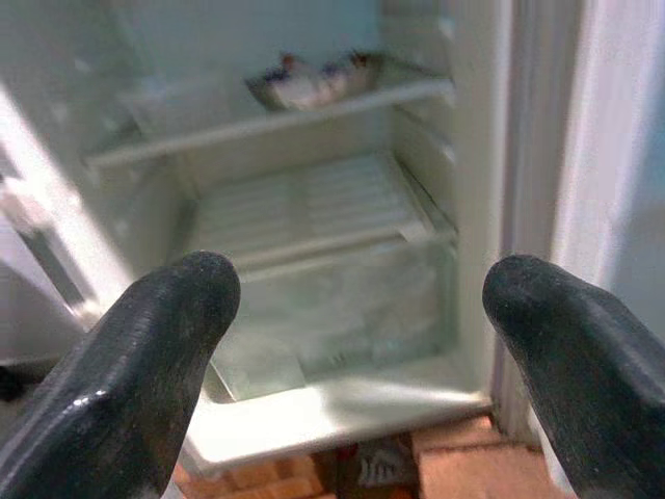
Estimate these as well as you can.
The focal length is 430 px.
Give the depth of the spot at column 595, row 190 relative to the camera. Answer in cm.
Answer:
27.2 centimetres.
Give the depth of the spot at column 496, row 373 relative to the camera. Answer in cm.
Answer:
53.4 centimetres.
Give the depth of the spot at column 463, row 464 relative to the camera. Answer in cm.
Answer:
57.4 centimetres.
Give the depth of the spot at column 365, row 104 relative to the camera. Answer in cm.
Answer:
43.9 centimetres.
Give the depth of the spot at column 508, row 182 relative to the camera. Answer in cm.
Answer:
37.4 centimetres.
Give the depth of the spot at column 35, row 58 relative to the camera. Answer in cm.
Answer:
39.4 centimetres.
